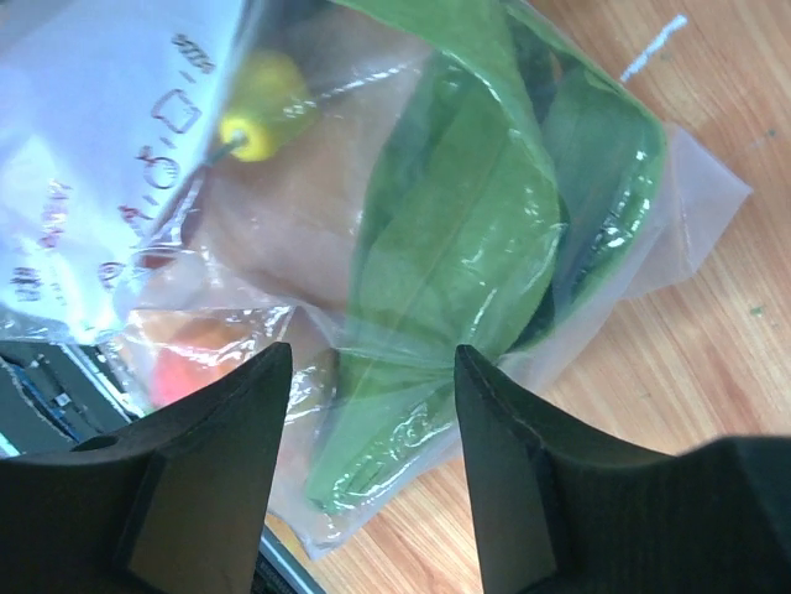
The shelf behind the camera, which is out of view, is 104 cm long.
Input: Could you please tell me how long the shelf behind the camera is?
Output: 104 cm
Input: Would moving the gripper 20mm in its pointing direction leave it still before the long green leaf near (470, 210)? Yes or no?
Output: Yes.
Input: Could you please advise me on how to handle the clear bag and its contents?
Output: Grip the loose plastic gently and avoid squeezing the leaves inside.
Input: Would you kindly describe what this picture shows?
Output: Two dark gripper fingers reach toward a clear plastic bag holding broad green leaves and a yellow item, with a printed white sheet or bag beside it on a wood-grain surface.
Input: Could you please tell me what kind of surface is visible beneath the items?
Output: A light brown wood-grain surface
